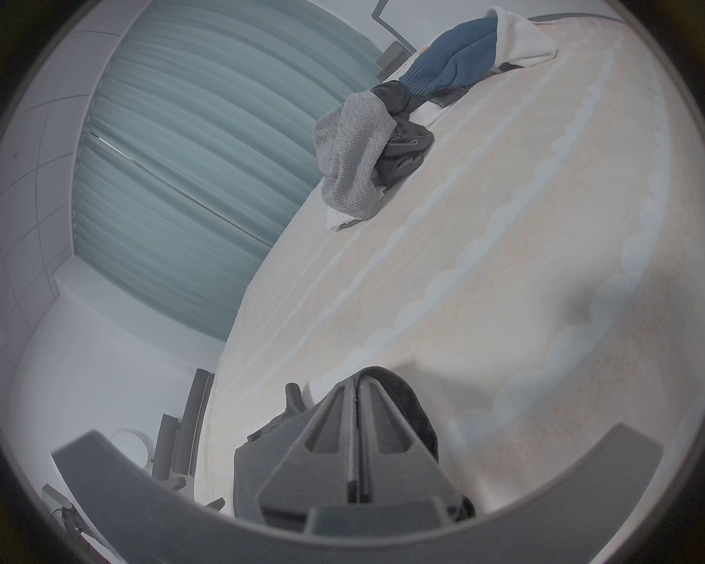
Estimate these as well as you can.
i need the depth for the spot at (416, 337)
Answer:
0.113 m.
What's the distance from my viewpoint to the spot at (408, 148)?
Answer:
0.203 m.
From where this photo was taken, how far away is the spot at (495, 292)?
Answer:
0.086 m.
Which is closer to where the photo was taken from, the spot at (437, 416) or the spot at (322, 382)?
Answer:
The spot at (437, 416).
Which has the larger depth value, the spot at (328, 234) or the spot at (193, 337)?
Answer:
The spot at (193, 337).
